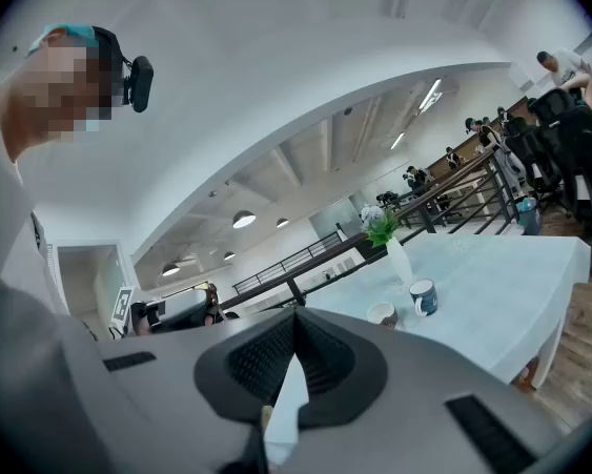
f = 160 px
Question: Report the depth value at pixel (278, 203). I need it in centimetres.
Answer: Its depth is about 575.6 centimetres.

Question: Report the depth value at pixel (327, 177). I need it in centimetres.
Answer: Its depth is about 552.4 centimetres.

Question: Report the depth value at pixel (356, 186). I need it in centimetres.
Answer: Its depth is about 546.8 centimetres.

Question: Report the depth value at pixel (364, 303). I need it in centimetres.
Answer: Its depth is about 69.5 centimetres.

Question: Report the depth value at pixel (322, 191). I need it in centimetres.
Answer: Its depth is about 560.0 centimetres.

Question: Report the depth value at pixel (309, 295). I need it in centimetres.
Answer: Its depth is about 119.0 centimetres.

